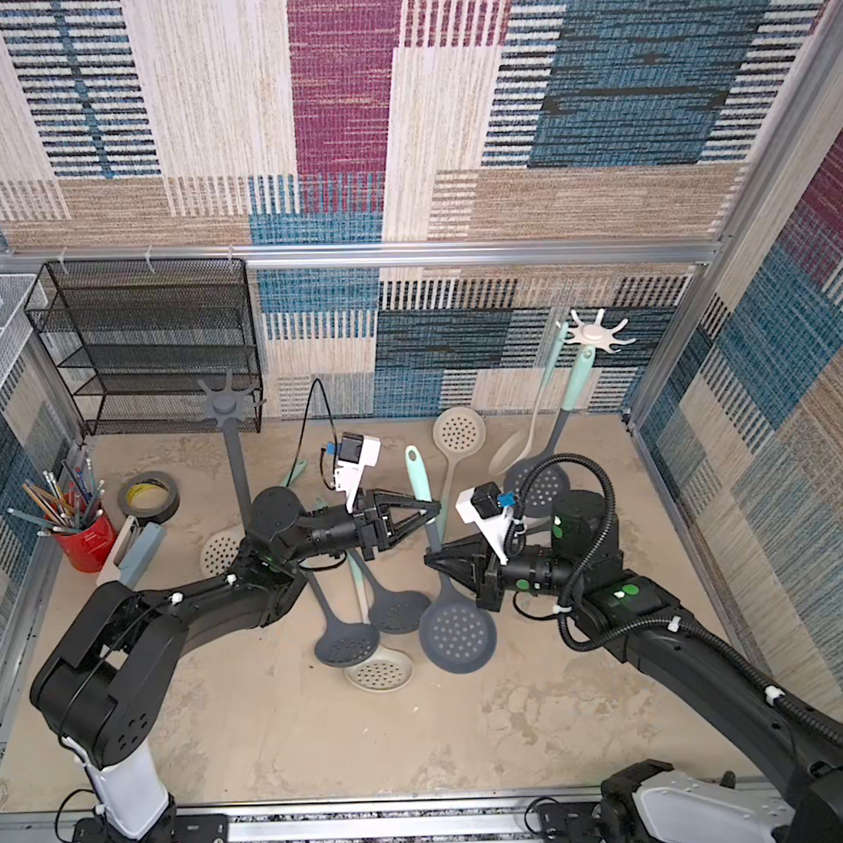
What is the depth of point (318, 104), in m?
0.791
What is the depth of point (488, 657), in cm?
76.7
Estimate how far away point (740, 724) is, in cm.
48.1
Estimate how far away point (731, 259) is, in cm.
95.3
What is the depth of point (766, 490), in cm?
89.5
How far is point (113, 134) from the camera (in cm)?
81.5
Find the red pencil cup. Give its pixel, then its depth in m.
(84, 536), 0.932 m
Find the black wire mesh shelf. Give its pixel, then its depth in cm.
(138, 343), 110.2 cm
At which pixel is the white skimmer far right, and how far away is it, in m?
(459, 432), 1.175 m
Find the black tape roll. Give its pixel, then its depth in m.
(173, 492), 1.088 m
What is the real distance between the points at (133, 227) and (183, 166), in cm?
13.4
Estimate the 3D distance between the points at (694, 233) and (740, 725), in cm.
80.6
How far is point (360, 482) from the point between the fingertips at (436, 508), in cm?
10.1
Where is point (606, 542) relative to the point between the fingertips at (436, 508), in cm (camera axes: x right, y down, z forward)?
15.8, 3.0, -11.3
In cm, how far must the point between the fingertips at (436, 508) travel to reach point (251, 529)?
23.2
